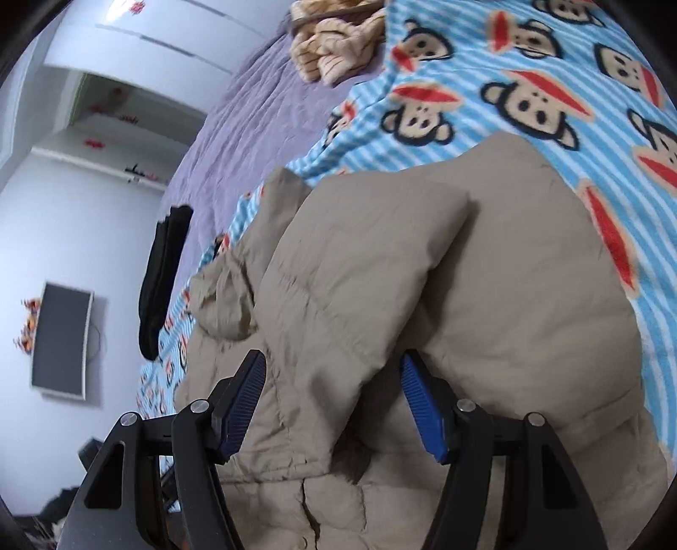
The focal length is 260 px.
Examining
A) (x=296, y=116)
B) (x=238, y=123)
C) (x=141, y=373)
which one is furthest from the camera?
(x=141, y=373)

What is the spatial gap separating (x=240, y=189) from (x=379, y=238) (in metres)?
0.413

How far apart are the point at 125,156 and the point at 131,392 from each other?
2075 millimetres

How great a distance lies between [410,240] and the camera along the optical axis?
12.2 cm

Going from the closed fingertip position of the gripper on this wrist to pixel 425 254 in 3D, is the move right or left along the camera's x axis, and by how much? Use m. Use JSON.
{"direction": "right", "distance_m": 0.043}

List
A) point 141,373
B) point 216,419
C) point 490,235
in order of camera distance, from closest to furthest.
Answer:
point 216,419, point 490,235, point 141,373

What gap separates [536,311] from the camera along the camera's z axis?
9.6cm

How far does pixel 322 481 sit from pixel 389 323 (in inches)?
5.97

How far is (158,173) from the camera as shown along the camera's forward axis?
1839mm

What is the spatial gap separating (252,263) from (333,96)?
0.279 m

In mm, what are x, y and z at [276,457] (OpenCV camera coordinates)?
(-51, 155, 201)

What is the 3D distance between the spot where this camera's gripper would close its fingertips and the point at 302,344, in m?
0.043

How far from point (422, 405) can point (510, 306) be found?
6.6 centimetres

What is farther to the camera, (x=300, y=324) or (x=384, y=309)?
(x=300, y=324)

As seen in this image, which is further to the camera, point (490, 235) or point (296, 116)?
point (296, 116)

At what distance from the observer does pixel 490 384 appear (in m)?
0.107

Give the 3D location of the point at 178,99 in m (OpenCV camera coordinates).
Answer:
(-1.175, -1.458, 1.340)

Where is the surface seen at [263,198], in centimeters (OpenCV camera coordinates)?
(-6.5, -8.6, 23.4)

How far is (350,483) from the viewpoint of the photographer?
0.505ft

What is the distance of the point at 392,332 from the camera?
0.401 ft

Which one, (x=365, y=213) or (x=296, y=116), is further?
(x=296, y=116)

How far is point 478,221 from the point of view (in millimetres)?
123

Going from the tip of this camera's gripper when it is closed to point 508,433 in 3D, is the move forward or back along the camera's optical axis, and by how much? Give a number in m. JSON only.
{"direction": "back", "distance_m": 0.068}

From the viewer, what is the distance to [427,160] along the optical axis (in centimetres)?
19.0

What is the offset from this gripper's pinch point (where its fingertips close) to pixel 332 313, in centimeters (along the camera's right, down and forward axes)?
(0.0, -2.2, 2.3)

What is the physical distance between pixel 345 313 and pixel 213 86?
84.20 inches

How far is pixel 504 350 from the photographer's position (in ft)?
0.345
